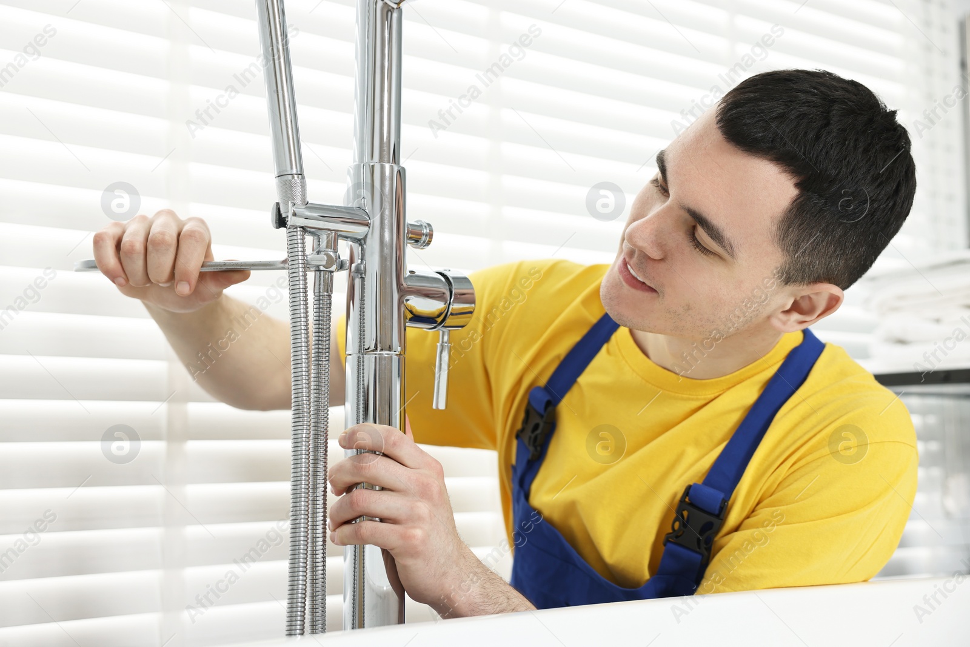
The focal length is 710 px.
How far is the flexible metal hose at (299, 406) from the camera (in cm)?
55.4
